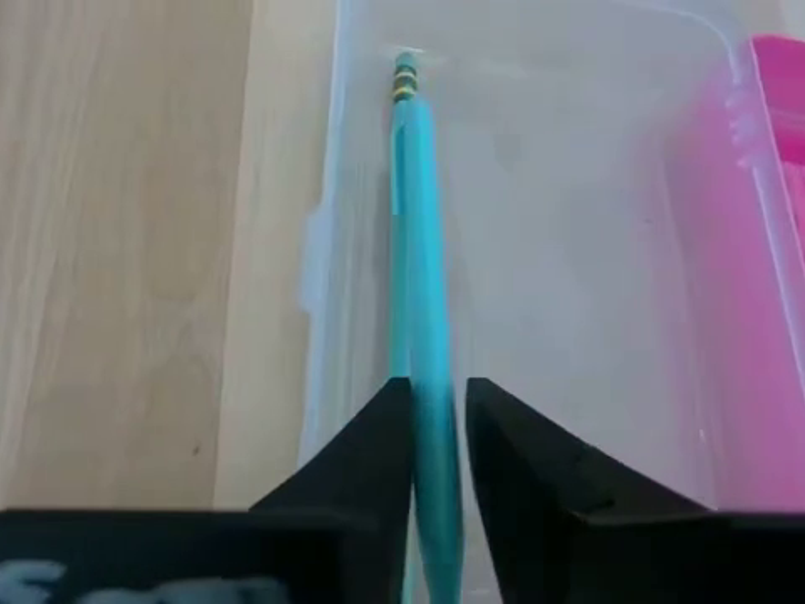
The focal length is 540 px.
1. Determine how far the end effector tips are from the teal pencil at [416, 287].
Approximately 23 mm.
